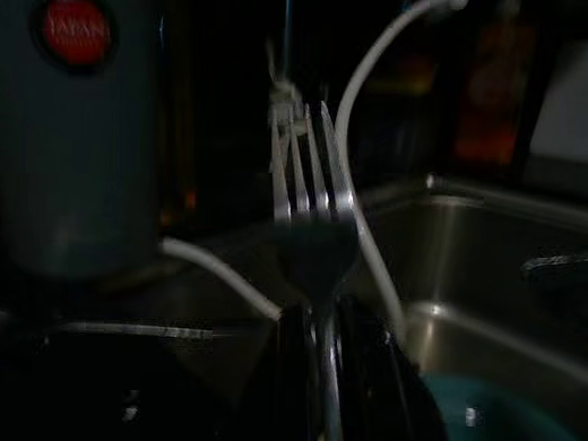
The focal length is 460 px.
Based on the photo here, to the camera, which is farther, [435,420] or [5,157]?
[5,157]

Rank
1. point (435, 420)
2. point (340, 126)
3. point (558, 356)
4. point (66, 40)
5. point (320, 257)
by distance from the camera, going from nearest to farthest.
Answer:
point (435, 420), point (320, 257), point (66, 40), point (340, 126), point (558, 356)

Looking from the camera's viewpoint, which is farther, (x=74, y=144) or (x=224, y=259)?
(x=224, y=259)

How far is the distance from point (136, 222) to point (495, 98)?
54.9 centimetres

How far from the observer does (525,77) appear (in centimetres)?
64.0

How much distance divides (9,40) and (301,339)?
0.26 m

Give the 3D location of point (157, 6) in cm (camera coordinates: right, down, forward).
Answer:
(-9.5, -14.8, 31.0)

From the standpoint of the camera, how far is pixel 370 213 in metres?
0.54

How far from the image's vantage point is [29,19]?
248mm

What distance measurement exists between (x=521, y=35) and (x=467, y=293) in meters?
0.36

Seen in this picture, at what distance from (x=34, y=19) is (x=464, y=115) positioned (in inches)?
22.86

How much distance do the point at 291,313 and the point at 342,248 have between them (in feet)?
0.08

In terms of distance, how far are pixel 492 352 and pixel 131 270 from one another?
46.8 cm

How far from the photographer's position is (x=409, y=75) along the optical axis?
61.8 cm

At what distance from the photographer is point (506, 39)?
0.63 m

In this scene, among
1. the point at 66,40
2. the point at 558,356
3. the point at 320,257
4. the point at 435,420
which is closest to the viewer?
the point at 435,420

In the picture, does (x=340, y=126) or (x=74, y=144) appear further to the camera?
(x=340, y=126)

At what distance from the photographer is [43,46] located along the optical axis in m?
0.25

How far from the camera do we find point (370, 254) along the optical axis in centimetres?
33.6

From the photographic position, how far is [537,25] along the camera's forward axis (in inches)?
24.91

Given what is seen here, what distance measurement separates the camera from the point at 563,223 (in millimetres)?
554

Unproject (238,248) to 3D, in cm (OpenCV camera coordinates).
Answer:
(-5.4, 2.6, 42.1)

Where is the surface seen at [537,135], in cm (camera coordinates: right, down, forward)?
(41.3, -14.5, 77.2)
